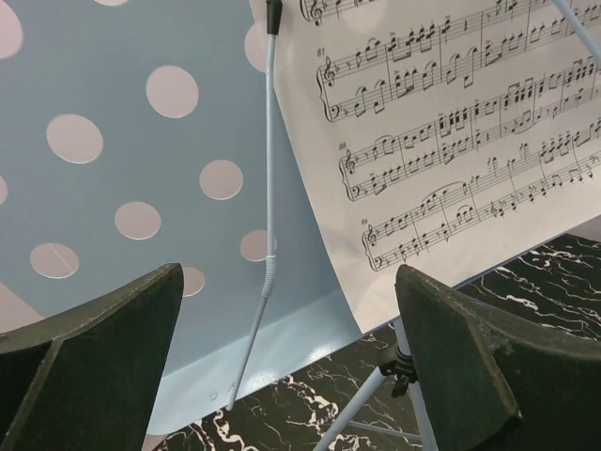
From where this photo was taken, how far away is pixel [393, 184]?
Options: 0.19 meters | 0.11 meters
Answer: 0.19 meters
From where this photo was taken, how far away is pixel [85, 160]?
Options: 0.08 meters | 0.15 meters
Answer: 0.15 meters
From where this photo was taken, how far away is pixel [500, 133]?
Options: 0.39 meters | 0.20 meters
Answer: 0.20 meters
